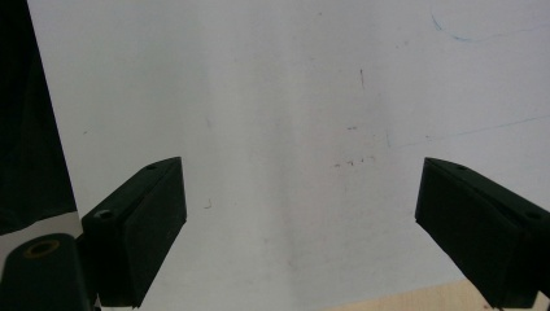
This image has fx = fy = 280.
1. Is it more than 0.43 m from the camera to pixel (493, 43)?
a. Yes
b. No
b
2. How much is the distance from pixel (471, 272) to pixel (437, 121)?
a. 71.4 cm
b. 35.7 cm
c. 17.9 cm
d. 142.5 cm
c
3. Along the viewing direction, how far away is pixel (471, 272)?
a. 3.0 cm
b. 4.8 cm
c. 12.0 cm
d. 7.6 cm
d
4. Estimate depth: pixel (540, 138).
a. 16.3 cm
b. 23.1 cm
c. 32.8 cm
b
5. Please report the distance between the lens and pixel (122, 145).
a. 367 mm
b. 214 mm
b
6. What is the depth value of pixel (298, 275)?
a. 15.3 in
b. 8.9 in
b
